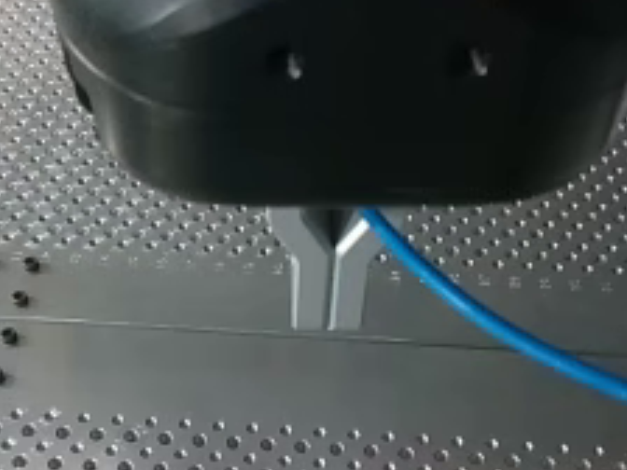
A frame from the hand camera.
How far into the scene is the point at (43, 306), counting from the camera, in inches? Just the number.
21.4
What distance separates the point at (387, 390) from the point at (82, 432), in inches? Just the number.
7.2
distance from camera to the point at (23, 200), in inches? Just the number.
23.9
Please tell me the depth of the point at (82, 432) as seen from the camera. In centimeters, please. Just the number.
48.3
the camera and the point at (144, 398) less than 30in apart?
Yep
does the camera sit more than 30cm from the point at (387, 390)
Yep
